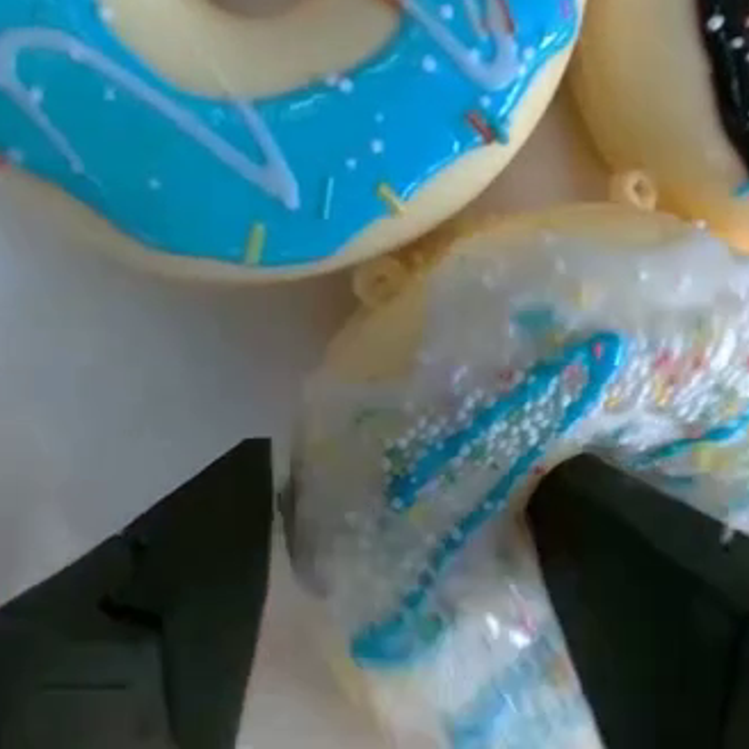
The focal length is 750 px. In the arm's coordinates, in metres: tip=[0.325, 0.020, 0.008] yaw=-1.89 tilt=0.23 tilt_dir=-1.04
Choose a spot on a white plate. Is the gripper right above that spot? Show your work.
White plate: pixel (30, 368)
Spot straight below the gripper: (408, 466)
Gap right in the image ~ -0.053 m
Gap up in the image ~ 0.015 m
Image right, in the arm's axes = (cos(yaw), sin(yaw)) = (cos(-1.89), sin(-1.89)) = (-0.314, -0.949)
Image up, in the arm's axes = (-sin(yaw), cos(yaw)) = (0.949, -0.314)
Move = gap right * image right + gap up * image up = -0.053 * (-0.314, -0.949) + 0.015 * (0.949, -0.314) = (0.031, 0.046) m
Goal = tip + move = (0.325, 0.020) + (0.031, 0.046) = (0.356, 0.066) m
Length of the move = sqrt(0.031**2 + 0.046**2) = 0.055 m
Lined up (within 0.02 m)? 0.055 >= 0.02, so no
